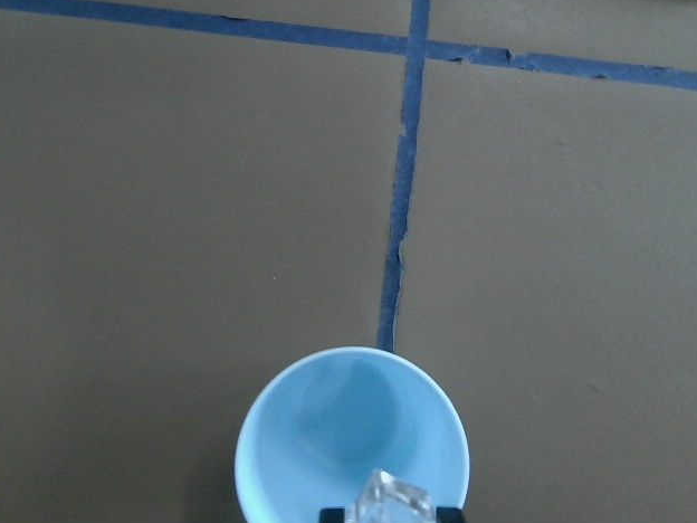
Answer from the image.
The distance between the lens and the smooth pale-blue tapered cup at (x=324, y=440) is 9.7 inches.
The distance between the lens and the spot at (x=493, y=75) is 10.5 inches.
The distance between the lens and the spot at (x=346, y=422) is 9.8 inches.
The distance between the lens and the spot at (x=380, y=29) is 10.5 inches.
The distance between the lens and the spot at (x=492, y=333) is 10.1 inches.
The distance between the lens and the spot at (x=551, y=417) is 10.1 inches.
